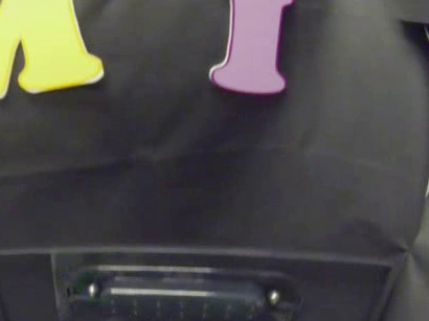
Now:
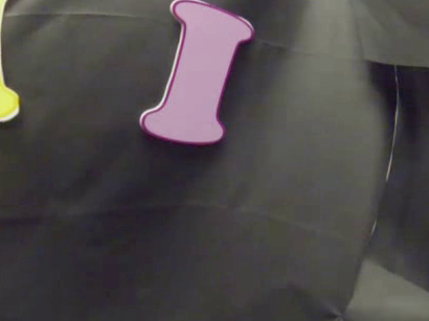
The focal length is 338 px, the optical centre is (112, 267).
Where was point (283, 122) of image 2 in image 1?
[333, 73]
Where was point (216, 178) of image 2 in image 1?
[282, 124]
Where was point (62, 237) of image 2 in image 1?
[154, 181]
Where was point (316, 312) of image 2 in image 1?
[387, 245]
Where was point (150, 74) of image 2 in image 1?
[210, 38]
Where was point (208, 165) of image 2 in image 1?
[275, 113]
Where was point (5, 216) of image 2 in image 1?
[102, 165]
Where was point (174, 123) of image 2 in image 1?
[240, 77]
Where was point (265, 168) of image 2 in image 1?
[325, 114]
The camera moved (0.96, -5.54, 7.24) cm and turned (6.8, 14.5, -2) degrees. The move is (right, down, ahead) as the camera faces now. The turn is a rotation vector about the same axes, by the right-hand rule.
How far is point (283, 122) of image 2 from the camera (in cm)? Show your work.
Same point in image 1: (333, 73)
Lens distortion: too large to triangulate
Depth by eye ~ 44.6 cm
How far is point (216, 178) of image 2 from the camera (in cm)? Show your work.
Same point in image 1: (282, 124)
Lens distortion: too large to triangulate
Depth by eye ~ 52.7 cm
